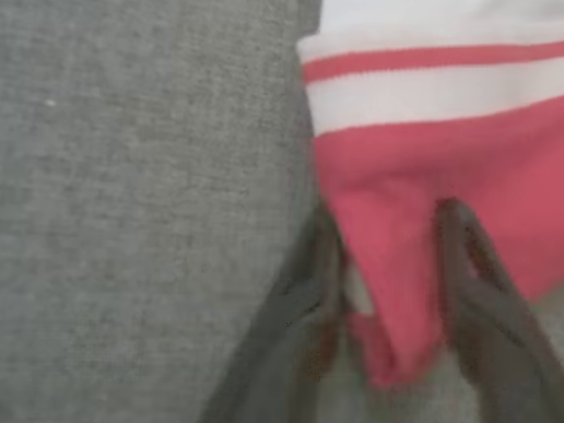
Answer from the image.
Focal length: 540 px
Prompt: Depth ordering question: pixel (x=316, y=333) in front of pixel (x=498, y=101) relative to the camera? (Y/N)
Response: Y.

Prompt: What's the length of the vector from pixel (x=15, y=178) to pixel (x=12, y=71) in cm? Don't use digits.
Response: Two centimetres.

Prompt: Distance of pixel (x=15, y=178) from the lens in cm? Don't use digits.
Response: Nine centimetres.

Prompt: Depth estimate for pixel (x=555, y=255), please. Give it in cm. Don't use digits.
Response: Ten centimetres.

